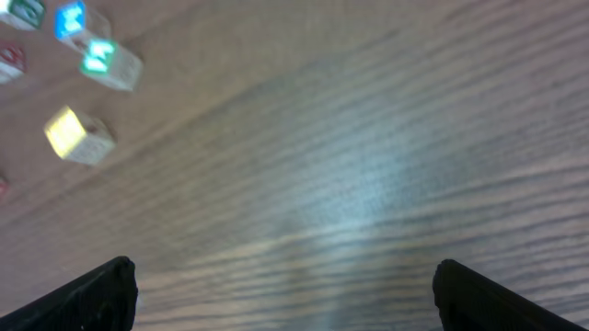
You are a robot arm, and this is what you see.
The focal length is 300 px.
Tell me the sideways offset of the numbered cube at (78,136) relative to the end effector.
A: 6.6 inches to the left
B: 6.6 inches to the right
A
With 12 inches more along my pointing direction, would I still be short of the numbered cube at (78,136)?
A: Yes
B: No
B
